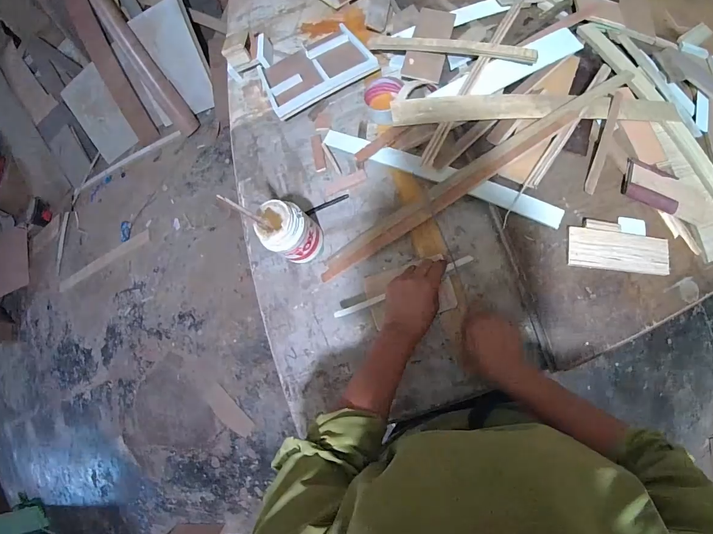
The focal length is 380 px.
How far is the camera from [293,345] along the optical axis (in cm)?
64.4

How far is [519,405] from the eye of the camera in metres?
0.422

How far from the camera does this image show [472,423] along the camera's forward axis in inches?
16.18

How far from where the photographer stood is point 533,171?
0.519 m

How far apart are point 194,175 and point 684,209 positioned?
2.115m

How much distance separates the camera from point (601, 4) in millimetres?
539

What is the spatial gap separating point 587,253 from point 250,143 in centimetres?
68.5

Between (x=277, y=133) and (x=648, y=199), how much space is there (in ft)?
2.338

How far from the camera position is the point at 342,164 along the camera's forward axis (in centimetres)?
67.7

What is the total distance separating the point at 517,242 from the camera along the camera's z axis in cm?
52.5

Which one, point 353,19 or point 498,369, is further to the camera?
point 353,19

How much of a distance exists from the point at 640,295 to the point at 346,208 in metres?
0.521

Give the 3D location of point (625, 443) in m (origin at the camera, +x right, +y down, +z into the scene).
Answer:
(0.279, 0.197, 0.292)

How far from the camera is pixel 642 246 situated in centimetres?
47.2

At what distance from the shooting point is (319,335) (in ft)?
2.077

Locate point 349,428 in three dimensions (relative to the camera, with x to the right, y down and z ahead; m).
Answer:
(-0.012, 0.167, 0.364)

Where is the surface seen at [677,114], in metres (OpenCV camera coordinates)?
(0.596, -0.304, 0.473)

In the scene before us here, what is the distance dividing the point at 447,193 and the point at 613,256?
0.939 feet

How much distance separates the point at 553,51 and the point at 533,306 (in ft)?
1.513
